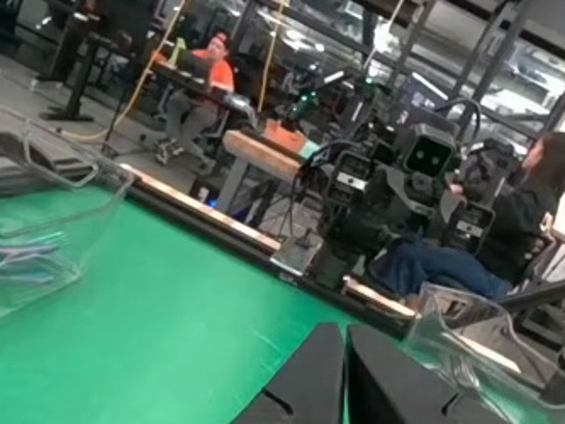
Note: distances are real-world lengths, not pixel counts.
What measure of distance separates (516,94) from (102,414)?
5371 millimetres

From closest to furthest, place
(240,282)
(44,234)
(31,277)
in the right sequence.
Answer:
(31,277) → (44,234) → (240,282)

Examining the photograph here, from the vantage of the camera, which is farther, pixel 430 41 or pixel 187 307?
pixel 430 41

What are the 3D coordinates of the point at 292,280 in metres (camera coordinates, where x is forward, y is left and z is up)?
(0.757, -0.014, -0.096)

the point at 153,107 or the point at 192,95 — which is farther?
the point at 153,107

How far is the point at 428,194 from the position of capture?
24.05 inches

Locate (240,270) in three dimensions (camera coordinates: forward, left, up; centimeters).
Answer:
(72.0, 5.6, -7.8)

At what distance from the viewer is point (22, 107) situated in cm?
415.8

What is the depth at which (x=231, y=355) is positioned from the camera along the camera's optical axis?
50.2cm

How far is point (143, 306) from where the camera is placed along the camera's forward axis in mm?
516

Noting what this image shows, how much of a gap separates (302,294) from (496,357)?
0.299 meters

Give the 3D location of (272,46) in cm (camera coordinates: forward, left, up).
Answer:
(494.0, 8.9, 144.4)

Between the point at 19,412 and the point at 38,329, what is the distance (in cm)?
9.5

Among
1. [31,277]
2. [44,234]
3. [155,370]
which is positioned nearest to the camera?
[155,370]

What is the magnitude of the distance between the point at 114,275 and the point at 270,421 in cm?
51.1

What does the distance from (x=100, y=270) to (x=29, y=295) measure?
106mm

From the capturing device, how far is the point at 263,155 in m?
2.034

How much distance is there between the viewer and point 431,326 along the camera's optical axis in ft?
2.267

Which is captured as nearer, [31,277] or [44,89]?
[31,277]

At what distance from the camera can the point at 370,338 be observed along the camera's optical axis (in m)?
0.096

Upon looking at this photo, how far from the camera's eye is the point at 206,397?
419 mm

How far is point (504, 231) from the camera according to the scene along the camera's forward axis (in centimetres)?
220.6

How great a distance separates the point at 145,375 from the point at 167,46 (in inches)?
169.48
